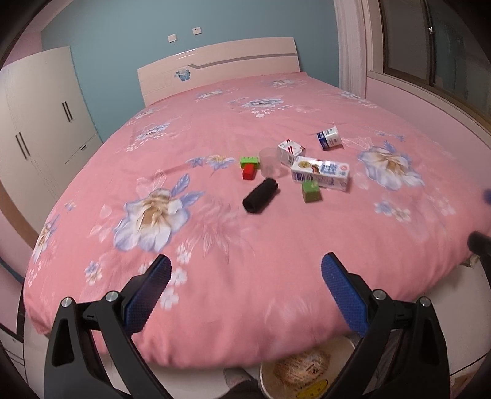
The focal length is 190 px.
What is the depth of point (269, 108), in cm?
77.9
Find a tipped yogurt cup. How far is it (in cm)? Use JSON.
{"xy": [329, 138], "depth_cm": 44.7}
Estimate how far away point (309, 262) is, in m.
0.231
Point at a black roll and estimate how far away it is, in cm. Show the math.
Position in the image: (260, 195)
Edge pixels: (254, 188), (268, 203)
Size in the image = sqrt((268 - 254)**2 + (203 - 188)**2) = 21 px
Real size ~ 3.9 cm
Depth = focal length * real size / size in the image = 190 * 3.9 / 21 = 35.3 cm
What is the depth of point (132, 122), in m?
1.227
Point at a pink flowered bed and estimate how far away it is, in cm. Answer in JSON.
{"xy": [214, 233], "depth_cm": 31.0}
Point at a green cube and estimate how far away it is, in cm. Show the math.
Position in the image: (311, 190)
Edge pixels: (308, 181), (313, 202)
Size in the image = sqrt((313 - 308)**2 + (202 - 181)**2) = 22 px
Real size ~ 4.0 cm
Depth = focal length * real size / size in the image = 190 * 4.0 / 22 = 34.5 cm
